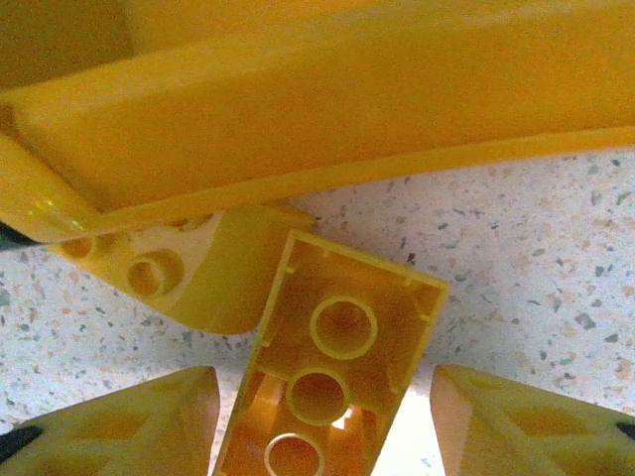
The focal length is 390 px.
distance camera to the surface at [46, 404] - 11.3 cm.
the surface at [467, 216] depth estimate - 9.2 cm.
the surface at [462, 439] depth value - 7.3 cm.
the surface at [507, 37] z-depth - 4.5 cm.
distance from camera to the surface at [443, 276] - 9.5 cm.
shallower of the surface at [384, 449] and the surface at [525, 388] - The surface at [525, 388].
true distance the surface at [507, 37] to the surface at [462, 439] - 6.7 cm.
